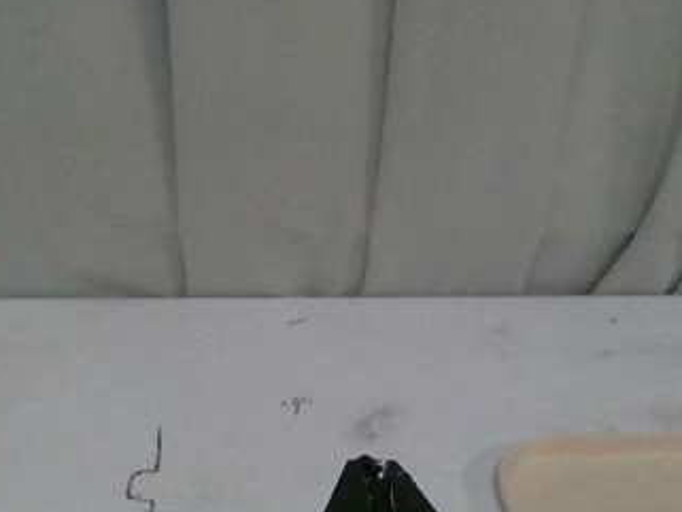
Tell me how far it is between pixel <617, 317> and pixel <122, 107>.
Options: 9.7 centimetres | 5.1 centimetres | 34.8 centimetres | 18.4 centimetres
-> 34.8 centimetres
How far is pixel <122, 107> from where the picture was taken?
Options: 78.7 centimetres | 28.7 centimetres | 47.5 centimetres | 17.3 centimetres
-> 47.5 centimetres
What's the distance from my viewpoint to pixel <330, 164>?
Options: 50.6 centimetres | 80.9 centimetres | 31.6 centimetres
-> 50.6 centimetres
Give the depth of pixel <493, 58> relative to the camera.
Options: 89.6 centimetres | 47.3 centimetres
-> 47.3 centimetres
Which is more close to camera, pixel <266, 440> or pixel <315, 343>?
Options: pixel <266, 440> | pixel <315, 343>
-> pixel <266, 440>
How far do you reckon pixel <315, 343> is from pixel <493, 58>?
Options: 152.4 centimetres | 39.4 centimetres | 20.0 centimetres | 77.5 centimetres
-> 20.0 centimetres
